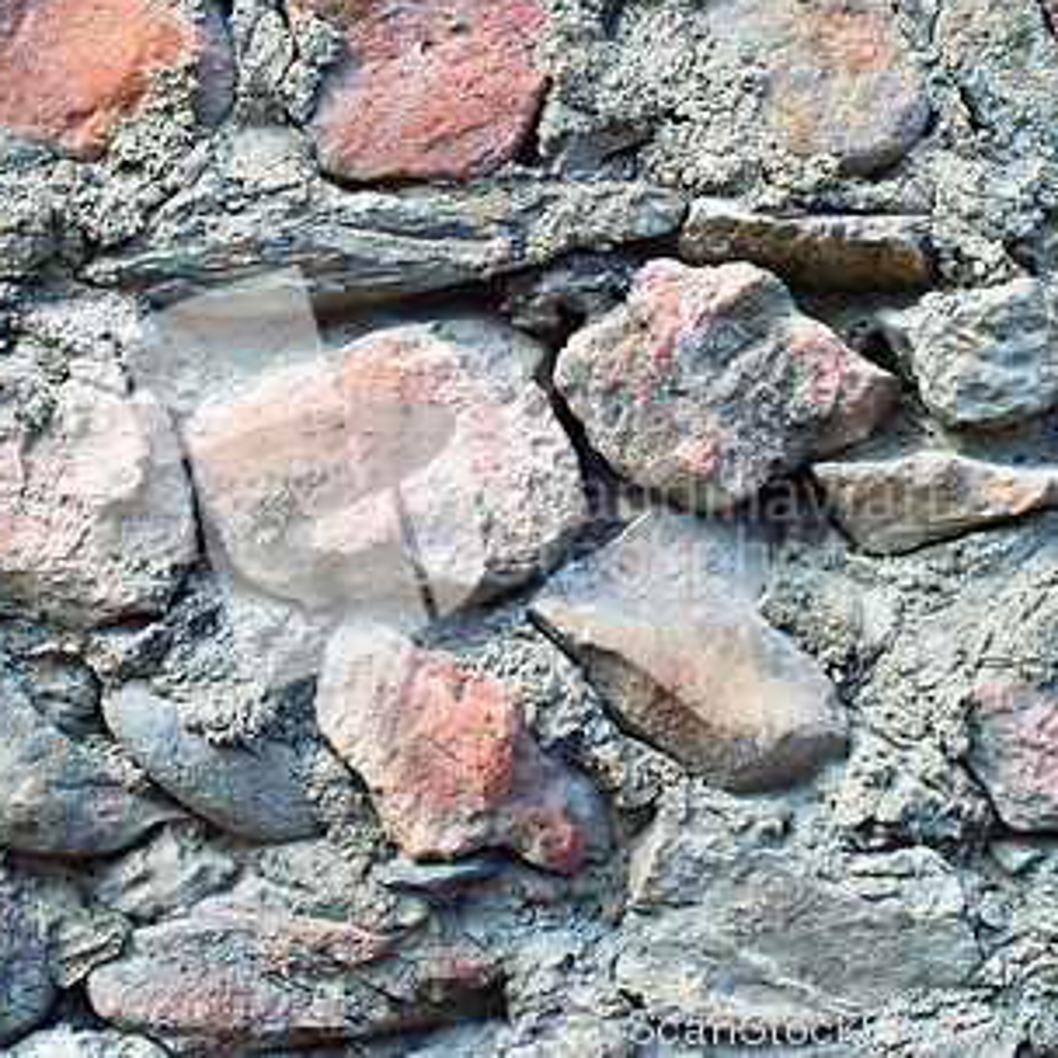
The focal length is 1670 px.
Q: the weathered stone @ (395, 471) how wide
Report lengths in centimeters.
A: I'd say 20.0 cm.
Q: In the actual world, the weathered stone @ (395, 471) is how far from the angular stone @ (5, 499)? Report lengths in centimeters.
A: It's about 20.5 cm.
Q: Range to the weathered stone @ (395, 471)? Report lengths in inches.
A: The weathered stone @ (395, 471) sits about 34.9 in away.
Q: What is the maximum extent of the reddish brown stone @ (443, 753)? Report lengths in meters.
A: Around 0.171 m, longest side.
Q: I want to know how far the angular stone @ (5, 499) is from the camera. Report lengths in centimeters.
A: Roughly 87.5 cm from the viewpoint.
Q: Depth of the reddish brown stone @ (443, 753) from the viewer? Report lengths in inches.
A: That's 34.0 in.
